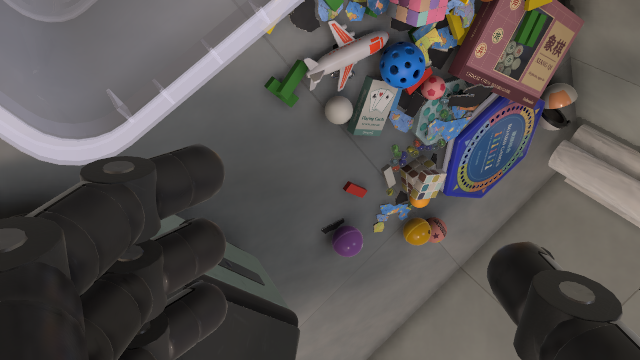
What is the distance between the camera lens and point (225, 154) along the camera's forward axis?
0.602 metres

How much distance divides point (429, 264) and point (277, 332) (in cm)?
67.9

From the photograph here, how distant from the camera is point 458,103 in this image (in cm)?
77.1

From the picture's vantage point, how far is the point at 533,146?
107.2 centimetres

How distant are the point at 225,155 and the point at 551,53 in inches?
23.29

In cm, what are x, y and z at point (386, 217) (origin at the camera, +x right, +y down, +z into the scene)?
(13.2, 7.5, 89.6)

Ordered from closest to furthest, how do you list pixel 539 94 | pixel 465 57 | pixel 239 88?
pixel 239 88 < pixel 465 57 < pixel 539 94

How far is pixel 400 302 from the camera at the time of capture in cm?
116.6

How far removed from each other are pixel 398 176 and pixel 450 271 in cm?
50.4

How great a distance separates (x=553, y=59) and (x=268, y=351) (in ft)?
2.249

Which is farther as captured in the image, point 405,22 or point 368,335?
point 368,335

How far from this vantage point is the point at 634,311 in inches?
39.76

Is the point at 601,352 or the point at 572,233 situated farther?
the point at 572,233

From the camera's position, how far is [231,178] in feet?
2.071

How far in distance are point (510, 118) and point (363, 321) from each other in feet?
1.924

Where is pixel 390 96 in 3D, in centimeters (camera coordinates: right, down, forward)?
(10.7, -12.6, 68.2)

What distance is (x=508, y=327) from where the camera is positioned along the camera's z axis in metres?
1.120

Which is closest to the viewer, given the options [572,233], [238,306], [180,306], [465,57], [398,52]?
[180,306]

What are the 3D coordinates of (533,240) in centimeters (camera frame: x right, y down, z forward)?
(56.0, 15.9, 118.1)

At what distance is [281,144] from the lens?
64.5 centimetres

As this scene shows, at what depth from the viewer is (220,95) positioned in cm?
54.9

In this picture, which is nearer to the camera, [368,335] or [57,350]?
[57,350]
